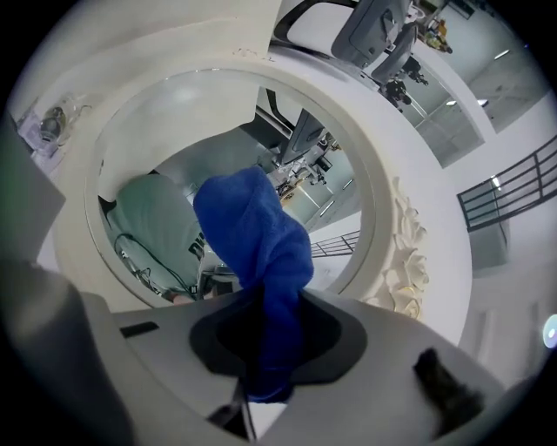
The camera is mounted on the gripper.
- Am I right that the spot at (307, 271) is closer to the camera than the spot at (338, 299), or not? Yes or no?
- no
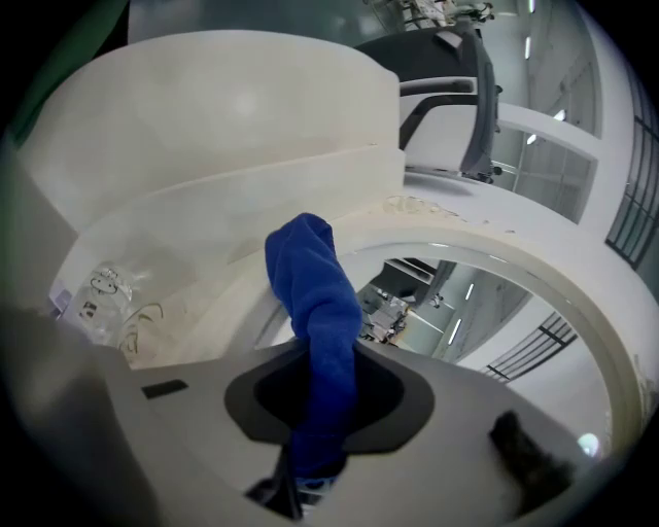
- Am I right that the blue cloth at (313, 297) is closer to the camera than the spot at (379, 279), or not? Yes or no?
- yes
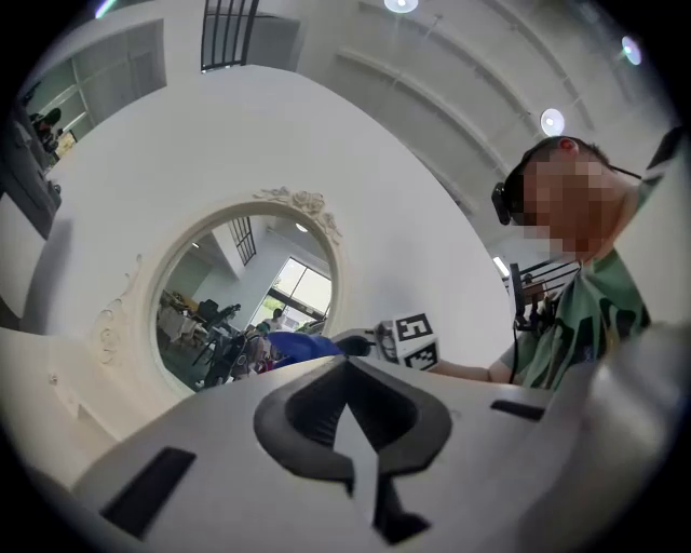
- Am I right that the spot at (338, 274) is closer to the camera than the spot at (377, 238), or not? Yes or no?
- yes
